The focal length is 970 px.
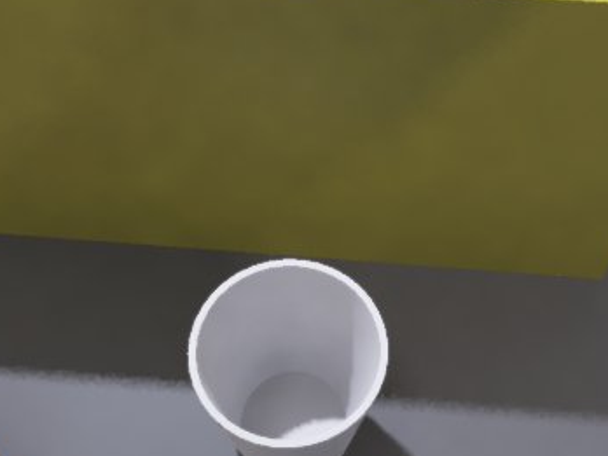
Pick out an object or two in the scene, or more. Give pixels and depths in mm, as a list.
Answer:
- cup (289, 364): 505 mm

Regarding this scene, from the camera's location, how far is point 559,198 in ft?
1.54

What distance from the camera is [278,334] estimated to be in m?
0.48

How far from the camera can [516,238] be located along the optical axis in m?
0.51

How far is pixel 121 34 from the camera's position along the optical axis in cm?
39.3

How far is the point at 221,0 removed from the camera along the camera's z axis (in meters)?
0.37
